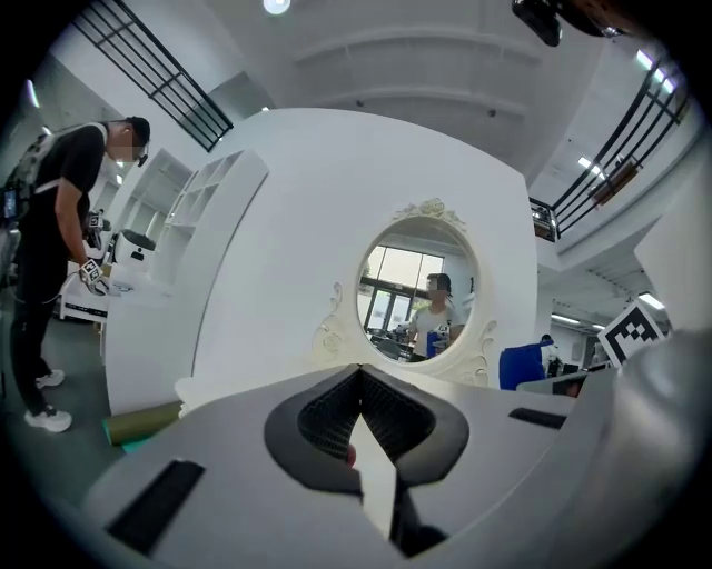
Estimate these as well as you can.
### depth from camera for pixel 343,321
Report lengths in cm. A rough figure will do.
61 cm

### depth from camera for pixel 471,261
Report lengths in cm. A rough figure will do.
57 cm

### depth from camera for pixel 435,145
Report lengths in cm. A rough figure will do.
76 cm

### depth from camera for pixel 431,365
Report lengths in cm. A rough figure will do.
50 cm

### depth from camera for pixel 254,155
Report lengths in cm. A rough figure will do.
88 cm

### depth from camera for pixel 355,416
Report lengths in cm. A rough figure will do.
9 cm

